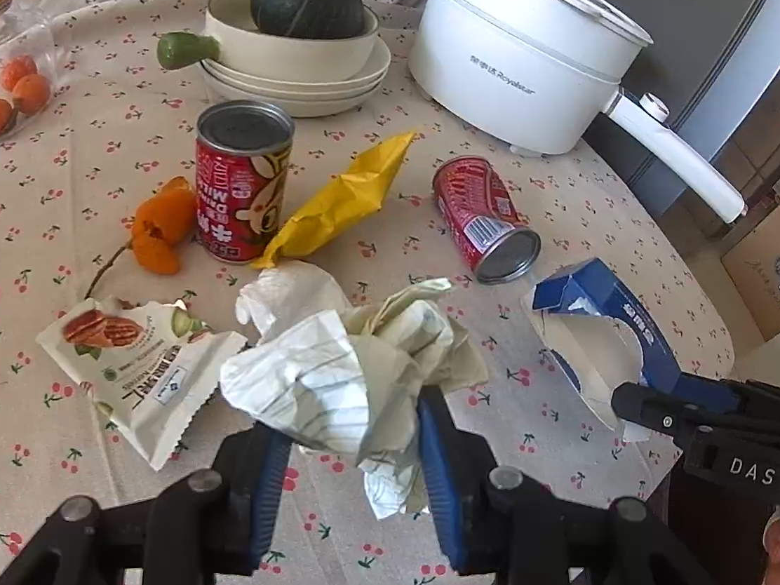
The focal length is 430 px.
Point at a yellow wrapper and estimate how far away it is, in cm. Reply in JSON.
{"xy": [346, 198], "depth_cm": 23.4}
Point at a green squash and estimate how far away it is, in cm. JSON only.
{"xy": [303, 2], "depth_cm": 28.1}
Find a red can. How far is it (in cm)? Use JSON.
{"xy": [245, 139], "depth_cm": 20.1}
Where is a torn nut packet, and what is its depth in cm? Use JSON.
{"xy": [147, 363], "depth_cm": 20.5}
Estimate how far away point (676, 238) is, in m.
0.715
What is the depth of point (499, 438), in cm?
22.3
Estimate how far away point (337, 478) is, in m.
0.202
